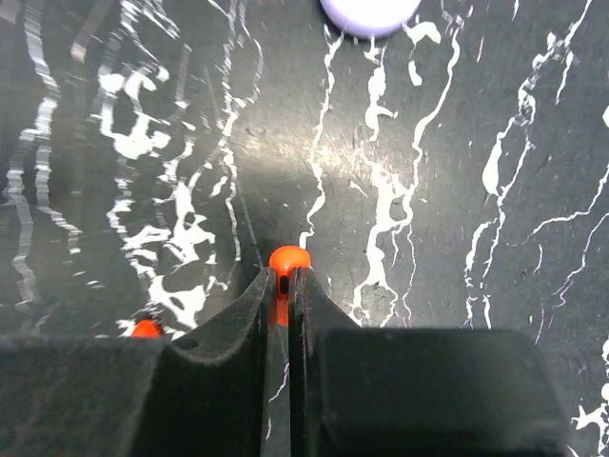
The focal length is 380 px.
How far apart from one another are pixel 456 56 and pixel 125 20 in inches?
6.35

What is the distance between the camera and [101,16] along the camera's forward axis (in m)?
0.172

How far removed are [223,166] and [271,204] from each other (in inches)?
1.19

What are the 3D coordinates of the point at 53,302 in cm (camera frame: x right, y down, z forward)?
(-12.7, 3.5, 18.6)

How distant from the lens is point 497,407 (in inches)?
1.20

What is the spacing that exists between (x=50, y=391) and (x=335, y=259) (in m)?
0.168

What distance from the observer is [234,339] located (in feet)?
0.252

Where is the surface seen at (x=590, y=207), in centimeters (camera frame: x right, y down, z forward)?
(15.6, -1.4, 20.2)

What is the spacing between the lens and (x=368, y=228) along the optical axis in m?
0.194

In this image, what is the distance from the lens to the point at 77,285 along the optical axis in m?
0.186

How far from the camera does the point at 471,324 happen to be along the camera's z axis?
0.674 feet

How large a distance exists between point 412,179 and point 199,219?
0.110 m

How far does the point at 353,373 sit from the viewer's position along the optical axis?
3.3cm

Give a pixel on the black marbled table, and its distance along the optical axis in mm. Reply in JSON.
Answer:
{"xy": [476, 143], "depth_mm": 193}

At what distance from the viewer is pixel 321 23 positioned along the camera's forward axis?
18.0cm

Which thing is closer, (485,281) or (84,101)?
(84,101)
